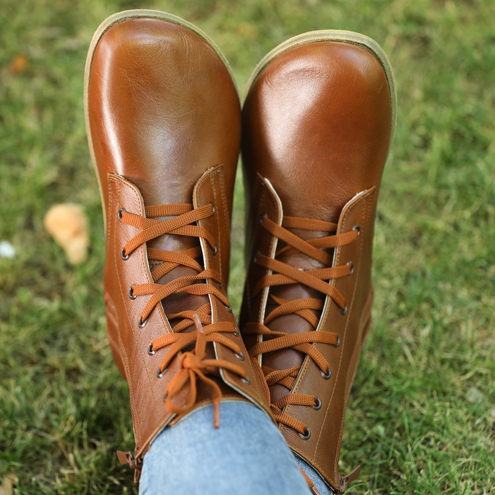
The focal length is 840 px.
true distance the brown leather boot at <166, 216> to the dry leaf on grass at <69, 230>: 13.4 centimetres
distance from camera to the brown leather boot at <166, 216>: 53.3 centimetres
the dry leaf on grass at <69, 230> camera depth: 63.7 centimetres
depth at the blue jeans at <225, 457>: 42.0 centimetres
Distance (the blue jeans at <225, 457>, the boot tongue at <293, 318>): 13.3 centimetres
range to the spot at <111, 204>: 54.9 centimetres
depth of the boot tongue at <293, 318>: 53.1 centimetres
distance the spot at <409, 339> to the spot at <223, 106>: 21.3 centimetres
